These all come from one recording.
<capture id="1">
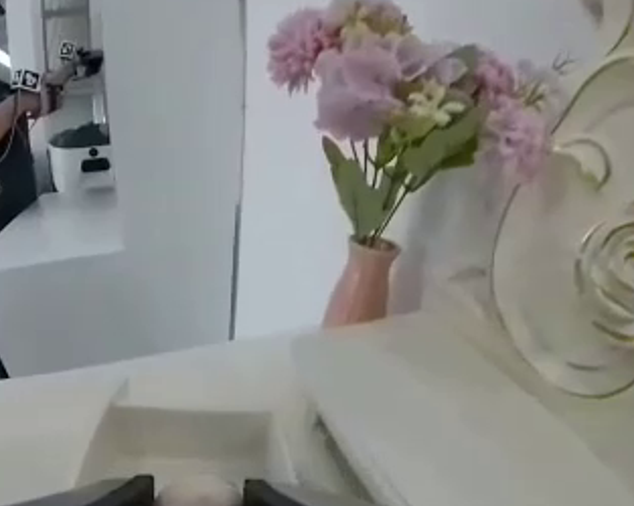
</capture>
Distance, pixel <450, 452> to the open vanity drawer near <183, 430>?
149 millimeters
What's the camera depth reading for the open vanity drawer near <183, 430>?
152 millimeters
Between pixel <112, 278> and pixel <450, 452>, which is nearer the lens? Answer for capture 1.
pixel <450, 452>
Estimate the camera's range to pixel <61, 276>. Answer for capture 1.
469 millimeters
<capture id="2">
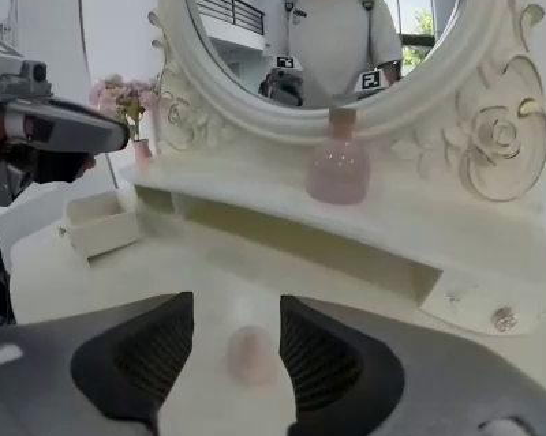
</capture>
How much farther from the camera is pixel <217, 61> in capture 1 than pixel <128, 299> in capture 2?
316 millimeters
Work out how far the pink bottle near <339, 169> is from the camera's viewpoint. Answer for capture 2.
222 millimeters
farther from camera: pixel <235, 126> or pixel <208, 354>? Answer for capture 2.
pixel <235, 126>
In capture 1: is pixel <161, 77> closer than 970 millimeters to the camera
yep
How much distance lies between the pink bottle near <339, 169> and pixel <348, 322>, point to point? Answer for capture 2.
180 millimeters
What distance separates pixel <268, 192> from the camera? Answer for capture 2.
262 millimeters
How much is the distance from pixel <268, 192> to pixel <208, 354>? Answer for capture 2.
193 millimeters
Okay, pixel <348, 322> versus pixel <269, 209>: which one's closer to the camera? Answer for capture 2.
pixel <348, 322>
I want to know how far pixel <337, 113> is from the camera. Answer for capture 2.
210 millimeters
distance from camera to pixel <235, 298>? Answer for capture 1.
722 millimeters
